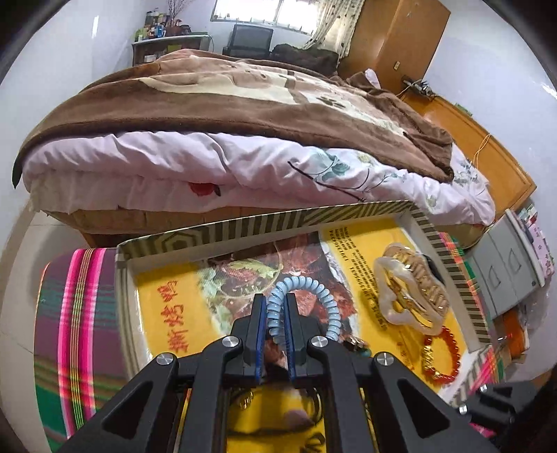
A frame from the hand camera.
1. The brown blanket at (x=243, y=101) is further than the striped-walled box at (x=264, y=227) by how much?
About 33.5cm.
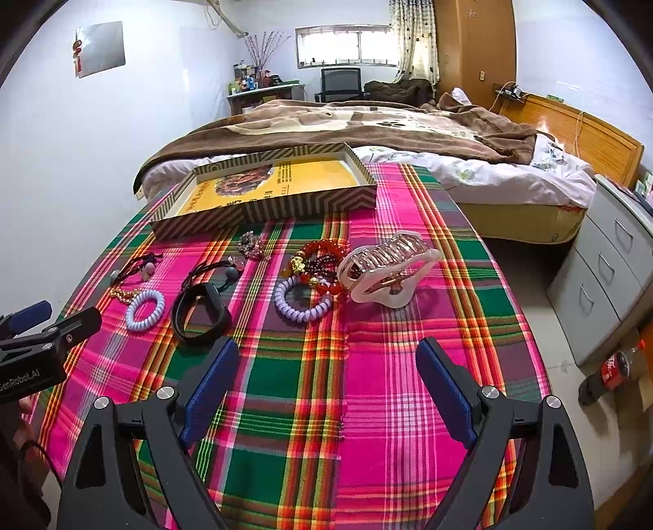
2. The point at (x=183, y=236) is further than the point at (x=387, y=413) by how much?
About 17.3cm.
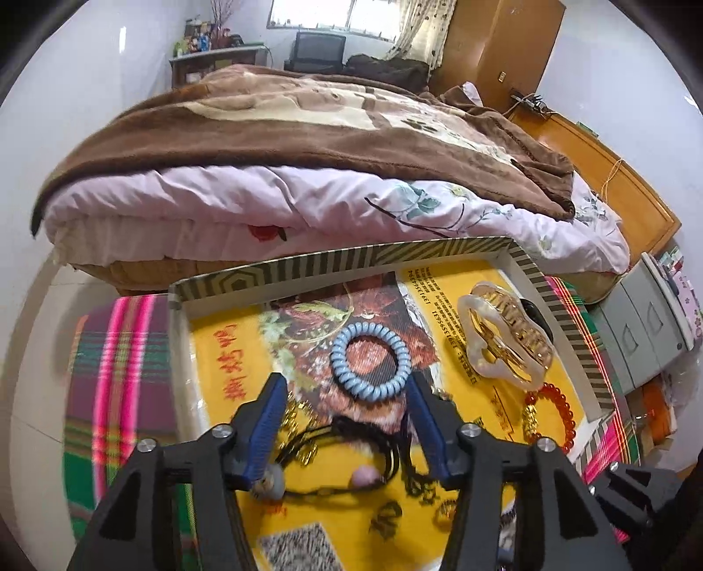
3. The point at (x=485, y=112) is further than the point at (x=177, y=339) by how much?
About 104.6cm.
